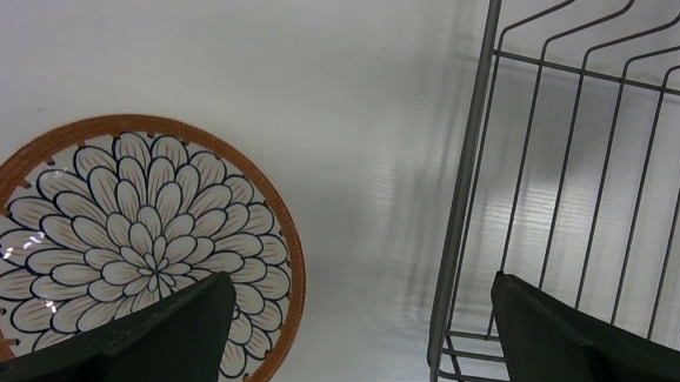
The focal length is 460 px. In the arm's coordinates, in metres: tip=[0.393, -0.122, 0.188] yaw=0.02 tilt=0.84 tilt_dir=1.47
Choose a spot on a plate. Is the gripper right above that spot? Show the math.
Plate: pixel (126, 207)
Spot straight below the gripper: (339, 242)
Error right in the image ≈ -0.140 m
Error up in the image ≈ 0.026 m
Image right, in the arm's axes = (cos(yaw), sin(yaw)) = (cos(0.02), sin(0.02)) = (1.000, 0.020)
Image up, in the arm's axes = (-sin(yaw), cos(yaw)) = (-0.020, 1.000)
Move = error right * image right + error up * image up = -0.140 * (1.000, 0.020) + 0.026 * (-0.020, 1.000) = (-0.141, 0.023) m
New position = tip + move = (0.393, -0.122) + (-0.141, 0.023) = (0.252, -0.099) m
Length of the move = sqrt((-0.141)^2 + 0.023^2) = 0.143 m
Lined up (within 0.02 m)? 0.143 >= 0.02, so no
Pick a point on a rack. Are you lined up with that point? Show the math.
Rack: pixel (602, 189)
Spot straight below the gripper: (339, 242)
Error right in the image ≈ 0.197 m
Error up in the image ≈ 0.035 m
Image right, in the arm's axes = (cos(yaw), sin(yaw)) = (cos(0.02), sin(0.02)) = (1.000, 0.020)
Image up, in the arm's axes = (-sin(yaw), cos(yaw)) = (-0.020, 1.000)
Move = error right * image right + error up * image up = 0.197 * (1.000, 0.020) + 0.035 * (-0.020, 1.000) = (0.196, 0.039) m
New position = tip + move = (0.393, -0.122) + (0.196, 0.039) = (0.589, -0.083) m
Length of the move = sqrt(0.196^2 + 0.039^2) = 0.200 m
Lined up (within 0.02 m)? 0.200 >= 0.02, so no
